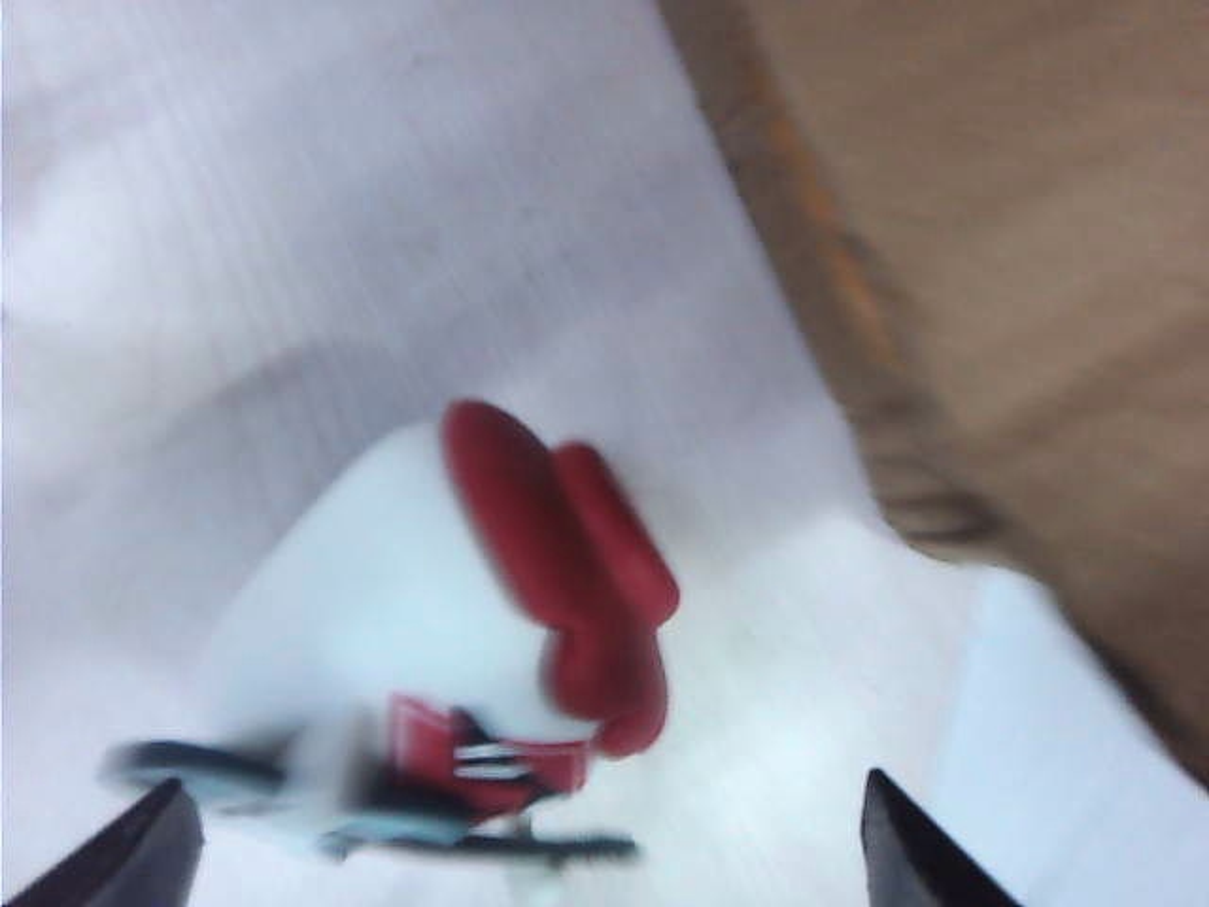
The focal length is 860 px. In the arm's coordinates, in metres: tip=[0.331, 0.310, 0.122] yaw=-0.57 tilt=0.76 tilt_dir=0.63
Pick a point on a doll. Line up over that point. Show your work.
Doll: at (444, 643)
Going straight down, the gripper lands at: (498, 746)
Gap right in the picture ~ -0.007 m
Gap up in the picture ~ 0.013 m
Picture right, in the arm's axes = (cos(yaw), sin(yaw)) = (cos(-0.57), sin(-0.57)) = (0.842, -0.540)
Picture up, in the arm's axes = (-sin(yaw), cos(yaw)) = (0.540, 0.842)
Move = gap right * picture right + gap up * picture up = -0.007 * (0.842, -0.540) + 0.013 * (0.540, 0.842) = (0.001, 0.015) m
Goal = tip + move = (0.331, 0.310) + (0.001, 0.015) = (0.332, 0.325) m
Distance to move = sqrt(0.001**2 + 0.015**2) = 0.015 m
Lined up before moving (within 0.02 m)? 0.015 < 0.02, so yes
